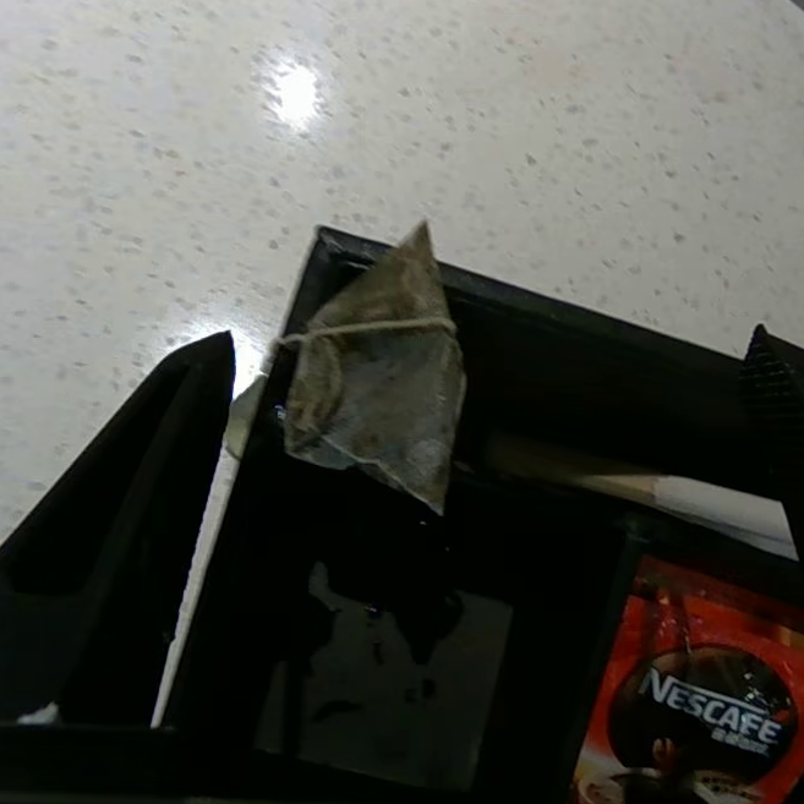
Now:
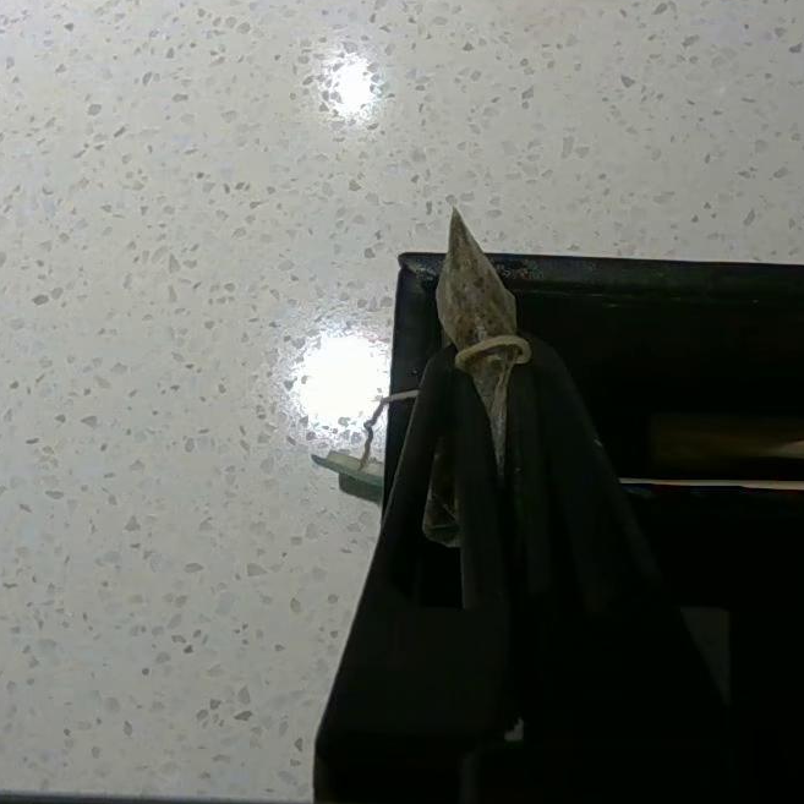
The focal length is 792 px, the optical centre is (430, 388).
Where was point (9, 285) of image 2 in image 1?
out of view
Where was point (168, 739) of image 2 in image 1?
out of view
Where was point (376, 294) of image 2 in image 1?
[270, 282]
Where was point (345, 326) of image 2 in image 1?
[236, 302]
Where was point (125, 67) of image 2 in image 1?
[88, 16]
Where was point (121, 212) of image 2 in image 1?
[51, 145]
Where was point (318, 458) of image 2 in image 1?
hidden
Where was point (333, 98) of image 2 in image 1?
[274, 100]
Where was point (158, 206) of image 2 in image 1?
[88, 149]
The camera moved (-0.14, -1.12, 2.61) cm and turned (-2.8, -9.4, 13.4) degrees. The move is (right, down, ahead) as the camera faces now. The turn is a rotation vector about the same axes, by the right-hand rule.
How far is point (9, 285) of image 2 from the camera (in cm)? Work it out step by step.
Same point in image 1: out of view, so can't triangulate
Depth ≈ 23.5 cm
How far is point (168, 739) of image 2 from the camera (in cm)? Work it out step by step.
Same point in image 1: out of view, so can't triangulate
Depth ≈ 20.6 cm
